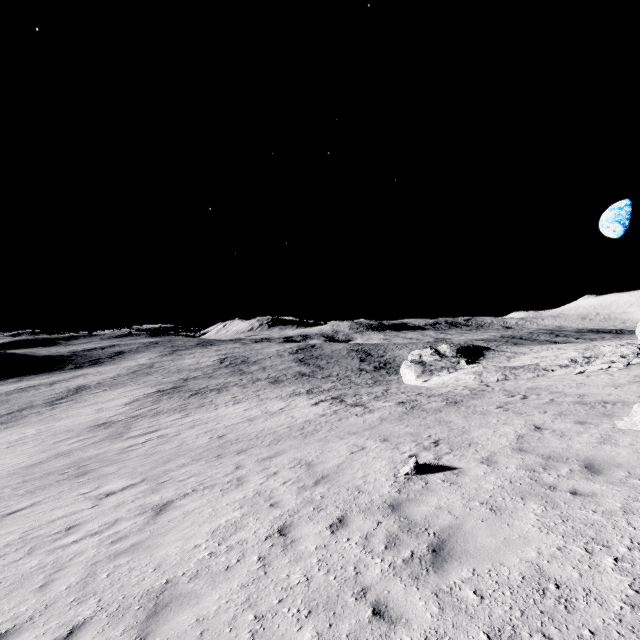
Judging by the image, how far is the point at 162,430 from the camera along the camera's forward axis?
2350 centimetres

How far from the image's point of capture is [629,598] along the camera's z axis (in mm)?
3223

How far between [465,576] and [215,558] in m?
3.99

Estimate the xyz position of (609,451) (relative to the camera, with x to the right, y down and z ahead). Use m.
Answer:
(6.33, 2.88, 7.00)

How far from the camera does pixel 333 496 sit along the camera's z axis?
285 inches

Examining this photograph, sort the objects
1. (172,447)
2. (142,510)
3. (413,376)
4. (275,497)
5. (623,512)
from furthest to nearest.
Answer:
(413,376) > (172,447) > (142,510) > (275,497) > (623,512)

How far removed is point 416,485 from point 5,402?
73.9 meters

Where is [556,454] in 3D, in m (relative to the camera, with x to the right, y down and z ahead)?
(5.47, 3.11, 7.40)

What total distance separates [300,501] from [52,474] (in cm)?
1413

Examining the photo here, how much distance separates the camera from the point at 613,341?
59.1 meters

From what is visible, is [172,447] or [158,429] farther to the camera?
[158,429]

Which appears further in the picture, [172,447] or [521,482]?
[172,447]

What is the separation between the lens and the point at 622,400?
1138 centimetres

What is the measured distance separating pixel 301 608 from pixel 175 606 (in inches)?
73.3

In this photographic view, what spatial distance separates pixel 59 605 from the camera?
4898mm

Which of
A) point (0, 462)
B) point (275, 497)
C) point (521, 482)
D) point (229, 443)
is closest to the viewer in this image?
point (521, 482)

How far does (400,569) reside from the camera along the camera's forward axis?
4.34m

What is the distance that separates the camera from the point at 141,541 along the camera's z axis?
6609 mm

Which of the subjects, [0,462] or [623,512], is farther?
[0,462]

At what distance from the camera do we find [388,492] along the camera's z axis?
6.95 m

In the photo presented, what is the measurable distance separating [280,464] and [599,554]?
27.5 feet

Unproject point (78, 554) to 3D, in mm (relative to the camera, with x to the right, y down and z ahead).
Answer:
(-4900, 4758, 6492)

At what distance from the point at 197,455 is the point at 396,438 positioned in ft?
27.9
